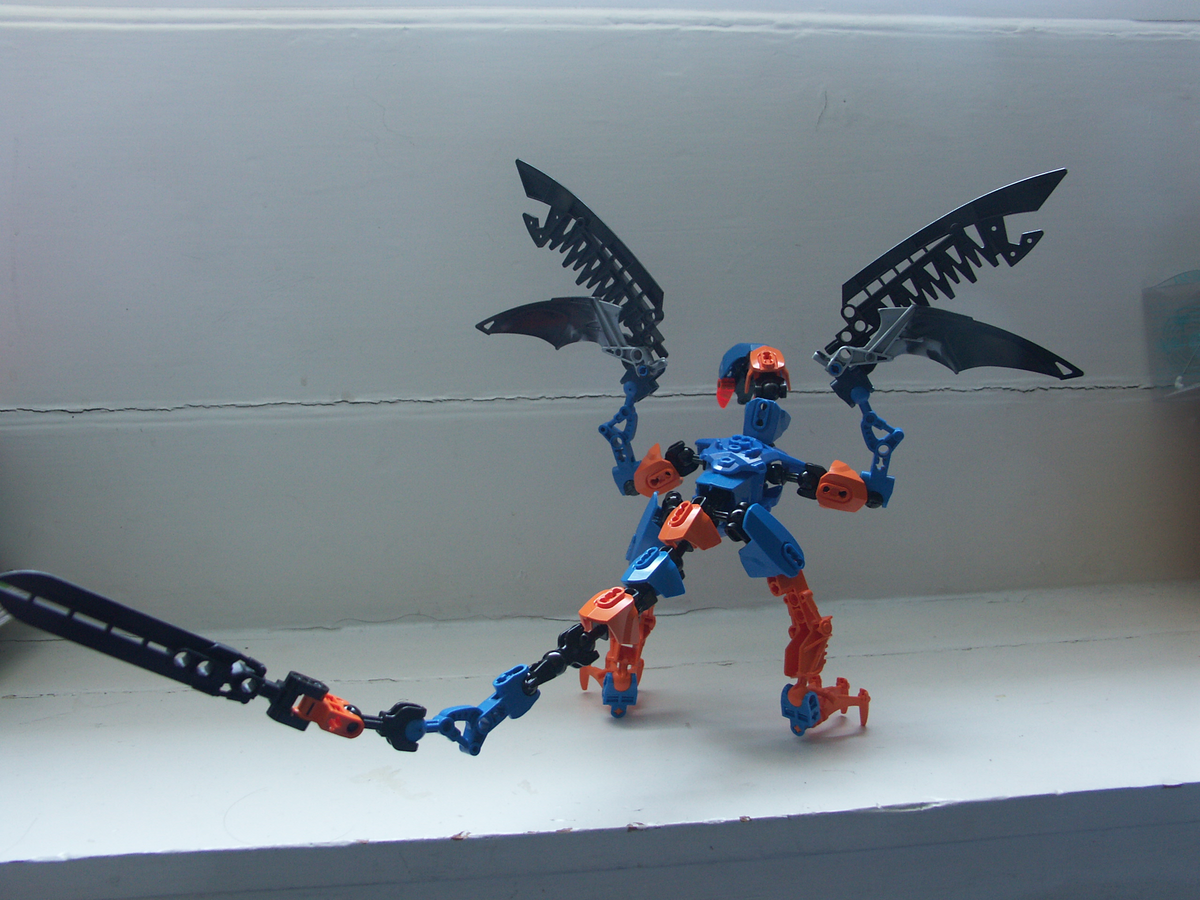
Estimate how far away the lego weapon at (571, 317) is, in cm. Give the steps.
Edge pixels: (517, 160), (634, 494)
Real span ≈ 18.1 cm
Span in pixels = sqrt((634 - 517)^2 + (494 - 160)^2) = 354 px
Focal length ≈ 1000 px
Distance = focal length * real span / span in pixels = 1000 * 18.1 / 354 = 51.1 cm
